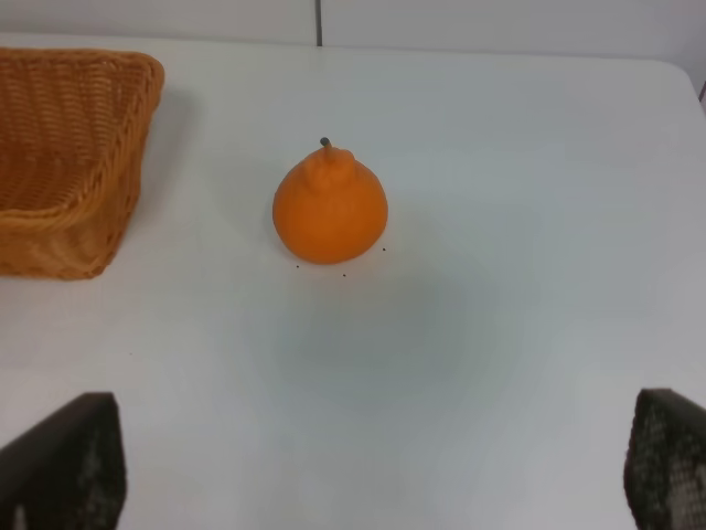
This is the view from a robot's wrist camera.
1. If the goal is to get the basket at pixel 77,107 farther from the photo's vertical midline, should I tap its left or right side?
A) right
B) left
A)
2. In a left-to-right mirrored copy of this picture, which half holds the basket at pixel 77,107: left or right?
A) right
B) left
A)
